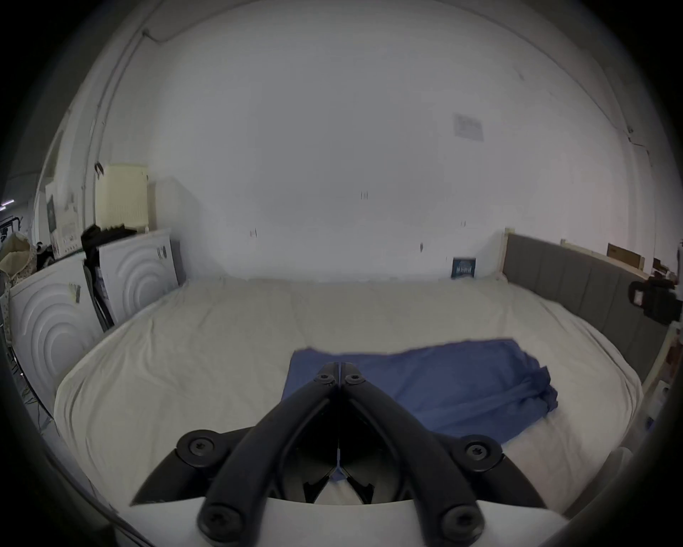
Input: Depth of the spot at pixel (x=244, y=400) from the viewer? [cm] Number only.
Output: 33.9
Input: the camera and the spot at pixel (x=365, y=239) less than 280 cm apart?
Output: yes
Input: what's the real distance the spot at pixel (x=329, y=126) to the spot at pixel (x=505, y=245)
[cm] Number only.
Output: 129.0
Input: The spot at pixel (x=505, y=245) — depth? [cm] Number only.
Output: 102.1
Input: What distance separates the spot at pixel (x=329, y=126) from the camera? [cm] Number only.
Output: 93.0
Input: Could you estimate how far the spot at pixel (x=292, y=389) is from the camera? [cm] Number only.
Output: 38.0
